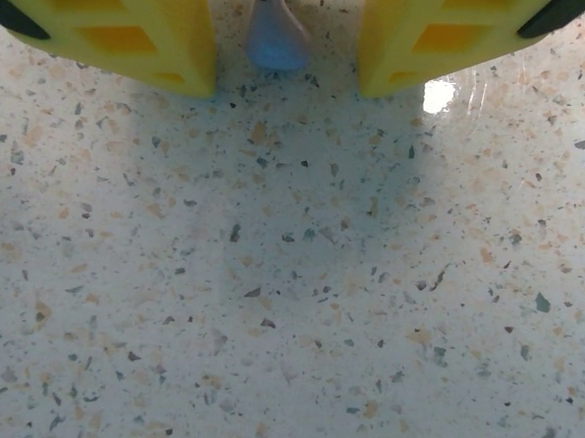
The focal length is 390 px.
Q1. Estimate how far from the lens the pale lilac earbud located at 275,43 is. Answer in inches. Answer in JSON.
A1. {"result_in": 3.5}

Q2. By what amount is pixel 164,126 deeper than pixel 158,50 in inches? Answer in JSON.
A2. {"result_in": 0.9}

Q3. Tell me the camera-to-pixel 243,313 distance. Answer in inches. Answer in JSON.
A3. {"result_in": 3.4}

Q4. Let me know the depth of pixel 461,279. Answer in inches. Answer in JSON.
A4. {"result_in": 3.5}

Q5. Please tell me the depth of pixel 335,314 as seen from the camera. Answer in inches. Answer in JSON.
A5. {"result_in": 3.4}

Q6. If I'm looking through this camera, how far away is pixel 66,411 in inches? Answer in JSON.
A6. {"result_in": 3.3}

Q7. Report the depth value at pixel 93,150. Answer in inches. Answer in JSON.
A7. {"result_in": 3.6}

